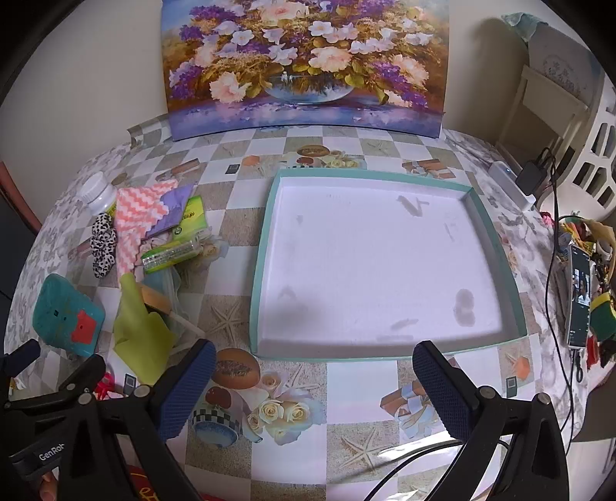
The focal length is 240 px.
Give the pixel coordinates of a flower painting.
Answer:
(303, 65)

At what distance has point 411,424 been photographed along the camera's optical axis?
0.560 ft

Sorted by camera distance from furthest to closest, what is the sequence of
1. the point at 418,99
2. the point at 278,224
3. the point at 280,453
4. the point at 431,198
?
the point at 418,99
the point at 431,198
the point at 278,224
the point at 280,453

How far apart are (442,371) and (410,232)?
0.739 ft

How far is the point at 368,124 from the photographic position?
397 mm

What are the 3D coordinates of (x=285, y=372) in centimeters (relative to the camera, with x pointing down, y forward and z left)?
(9.2, 20.0, 2.4)

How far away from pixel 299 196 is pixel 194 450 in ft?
1.05

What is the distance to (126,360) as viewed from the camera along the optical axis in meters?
0.18

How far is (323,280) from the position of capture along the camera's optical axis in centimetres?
24.1

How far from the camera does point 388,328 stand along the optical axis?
21.6 cm

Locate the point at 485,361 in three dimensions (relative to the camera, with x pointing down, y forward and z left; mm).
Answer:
(98, 194, -189)

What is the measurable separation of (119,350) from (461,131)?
0.80 meters

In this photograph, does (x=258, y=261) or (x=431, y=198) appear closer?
(x=258, y=261)

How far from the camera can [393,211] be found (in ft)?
0.94

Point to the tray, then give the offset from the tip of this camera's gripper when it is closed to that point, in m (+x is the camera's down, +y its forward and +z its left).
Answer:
[266,246], offset (-0.061, 0.109, 0.048)

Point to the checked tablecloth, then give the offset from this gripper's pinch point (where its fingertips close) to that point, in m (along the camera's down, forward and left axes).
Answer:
(346, 385), offset (0.066, 0.064, -0.030)

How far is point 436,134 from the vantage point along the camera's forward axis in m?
0.39

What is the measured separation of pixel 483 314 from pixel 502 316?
0.03 m

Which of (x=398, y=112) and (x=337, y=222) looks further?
(x=398, y=112)

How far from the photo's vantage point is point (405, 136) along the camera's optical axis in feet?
1.29
